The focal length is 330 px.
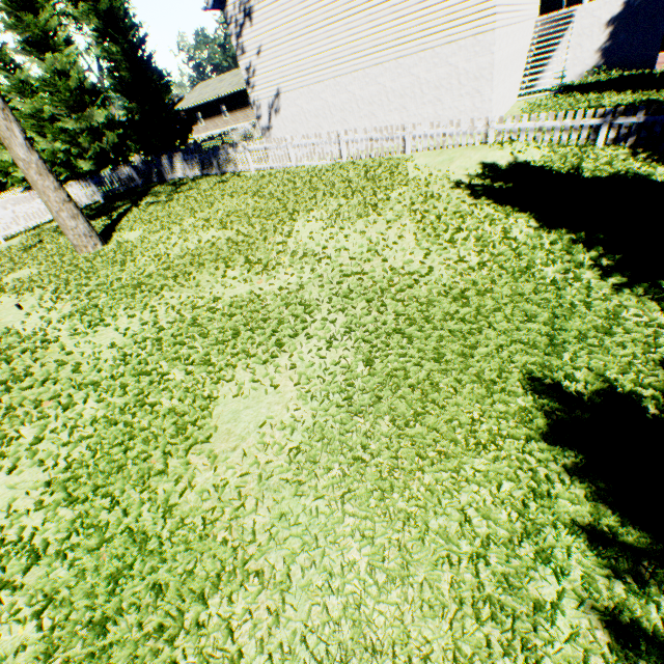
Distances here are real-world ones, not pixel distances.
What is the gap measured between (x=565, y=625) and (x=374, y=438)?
1.81 m

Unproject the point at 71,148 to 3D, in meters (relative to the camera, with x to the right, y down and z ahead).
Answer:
(-20.00, -14.04, 25.45)

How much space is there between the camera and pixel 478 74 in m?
10.7

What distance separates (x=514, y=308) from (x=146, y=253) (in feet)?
29.5

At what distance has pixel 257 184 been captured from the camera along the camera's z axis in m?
13.0

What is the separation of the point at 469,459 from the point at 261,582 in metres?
2.03

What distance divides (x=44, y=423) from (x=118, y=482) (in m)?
1.82

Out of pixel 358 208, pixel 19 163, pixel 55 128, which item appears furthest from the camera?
pixel 55 128

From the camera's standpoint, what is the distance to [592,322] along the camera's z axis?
4.15 m

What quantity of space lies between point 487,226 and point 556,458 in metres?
4.66

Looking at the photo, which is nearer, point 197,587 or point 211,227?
point 197,587

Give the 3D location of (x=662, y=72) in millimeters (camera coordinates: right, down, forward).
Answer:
(12247, -9632, 12305)

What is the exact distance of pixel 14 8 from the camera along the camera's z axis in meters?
21.5

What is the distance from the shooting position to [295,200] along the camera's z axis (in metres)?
9.65

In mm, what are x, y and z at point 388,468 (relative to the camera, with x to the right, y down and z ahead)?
(527, 1271, 3092)

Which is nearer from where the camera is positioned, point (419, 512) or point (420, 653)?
point (420, 653)

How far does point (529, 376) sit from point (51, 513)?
5.16 meters

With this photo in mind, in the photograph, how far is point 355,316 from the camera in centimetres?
479

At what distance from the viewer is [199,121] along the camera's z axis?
46.1 m

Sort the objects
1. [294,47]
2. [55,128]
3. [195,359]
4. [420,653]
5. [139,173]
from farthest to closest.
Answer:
[55,128]
[139,173]
[294,47]
[195,359]
[420,653]

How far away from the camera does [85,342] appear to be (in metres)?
5.73

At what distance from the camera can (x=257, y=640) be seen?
2.32 metres

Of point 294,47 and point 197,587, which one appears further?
point 294,47
